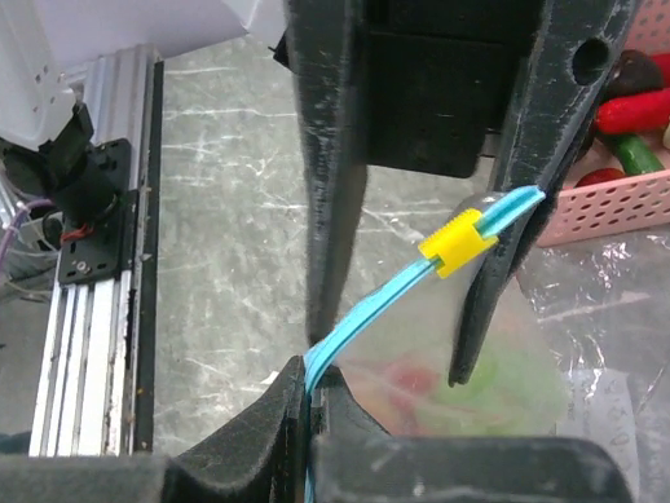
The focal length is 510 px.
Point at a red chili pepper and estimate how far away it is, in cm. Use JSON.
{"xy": [642, 113], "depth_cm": 42.9}
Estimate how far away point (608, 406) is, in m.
0.377
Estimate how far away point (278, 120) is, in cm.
59.3
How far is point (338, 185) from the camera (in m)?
0.134
